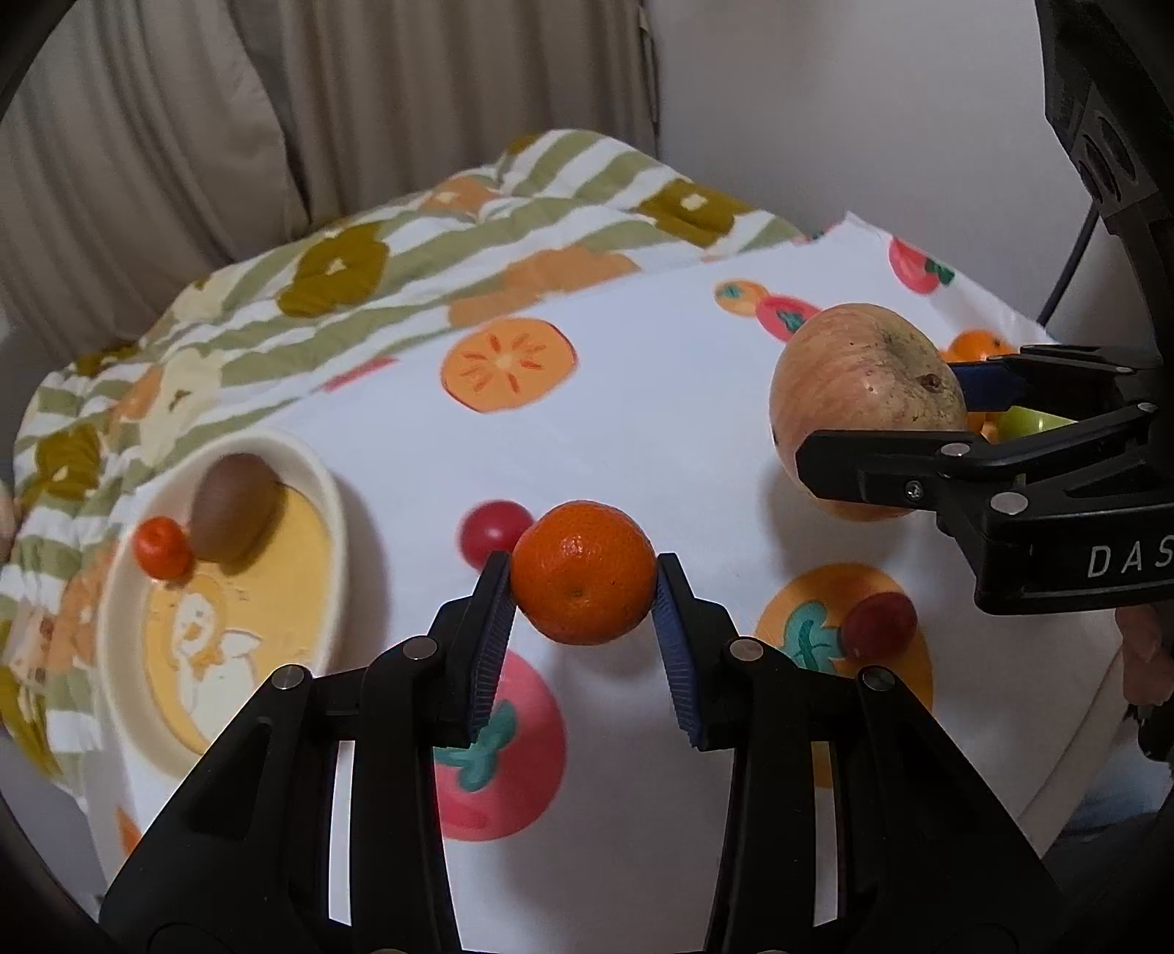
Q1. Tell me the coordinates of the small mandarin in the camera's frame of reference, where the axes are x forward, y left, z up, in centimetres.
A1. (9.9, 0.0, -2.8)

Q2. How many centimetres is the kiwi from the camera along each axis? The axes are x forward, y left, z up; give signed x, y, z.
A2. (17.7, 17.5, -2.9)

